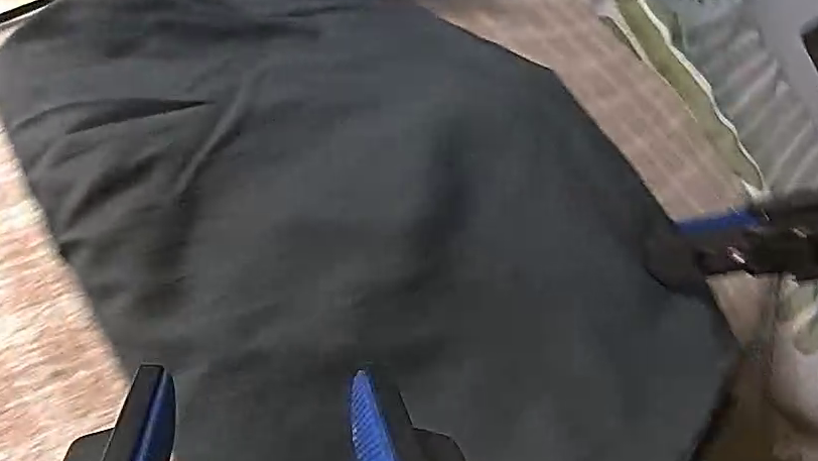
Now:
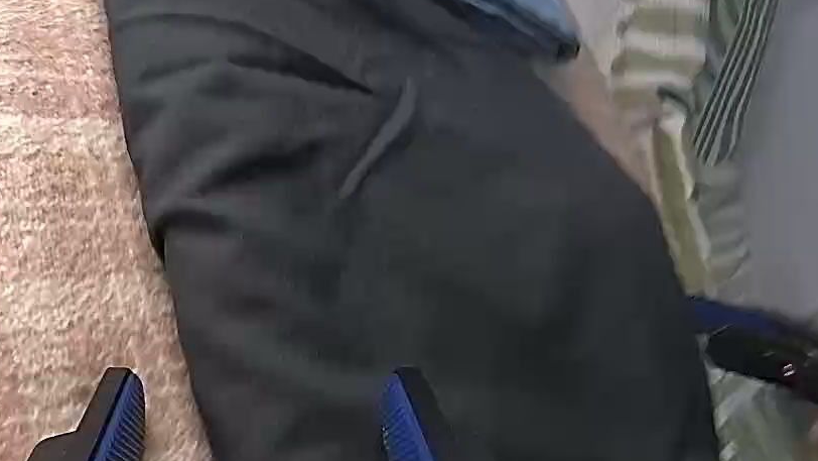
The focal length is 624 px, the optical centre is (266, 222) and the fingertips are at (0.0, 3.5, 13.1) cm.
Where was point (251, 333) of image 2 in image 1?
[113, 311]
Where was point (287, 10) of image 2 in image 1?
[118, 71]
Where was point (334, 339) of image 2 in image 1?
[190, 295]
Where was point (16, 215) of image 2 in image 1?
out of view
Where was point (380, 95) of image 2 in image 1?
[214, 100]
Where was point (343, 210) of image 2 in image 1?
[179, 202]
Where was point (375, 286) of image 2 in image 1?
[221, 248]
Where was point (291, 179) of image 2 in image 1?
[130, 194]
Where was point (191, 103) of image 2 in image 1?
[50, 174]
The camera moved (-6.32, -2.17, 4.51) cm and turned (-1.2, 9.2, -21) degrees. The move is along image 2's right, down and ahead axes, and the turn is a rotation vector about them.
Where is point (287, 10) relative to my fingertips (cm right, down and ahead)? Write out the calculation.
In image 1: (118, 71)
Lens distortion: small
Without the rotation = (118, 71) rotated by (1.2, -9.2, 21) degrees = (80, -14)
Disparity in x = 80 - 287 = -207 px
Pixels from centre = 80 - 266 = -186 px
Depth = (focal length * move right - pixels from centre * move ahead) / disparity = (624 * (-6.32) - (-186) * 4.51) / (-207) = (-3943.68 - (-838.86)) / (-207) = -3104.82 / (-207) = 15.0 cm
Right of the camera ~ 0.5 cm
Down from the camera ~ -5.3 cm
From the fingertips = (right, down, depth) - fingertips = (0.5, -5.3, 15.0) - (0.0, 3.5, 13.1) = (0.5, -8.8, 1.9) cm
Would the fingertips close on that exact spot? no
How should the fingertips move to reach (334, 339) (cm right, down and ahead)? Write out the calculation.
In image 1: (190, 295)
Lens distortion: small
Without the rotation = (190, 295) rotated by (1.2, -9.2, 21) degrees = (68, 233)
Disparity in x = 68 - 334 = -266 px
Pixels from centre = 68 - 266 = -198 px
Depth = (focal length * move right - pixels from centre * move ahead) / disparity = (624 * (-6.32) - (-198) * 4.51) / (-266) = (-3943.68 - (-892.98)) / (-266) = -3050.7 / (-266) = 11.5 cm
Right of the camera = (x - centre x) * depth / focal length = (334 - 266) * 11.5 / 624 = 1.3 cm
Down from the camera = (y - centre y) * depth / focal length = (339 - 222) * 11.5 / 624 = 2.2 cm
From the fingertips = (right, down, depth) - fingertips = (1.3, 2.2, 11.5) - (0.0, 3.5, 13.1) = (1.3, -1.3, -1.6) cm
Would the fingertips close on that exact spot? maybe
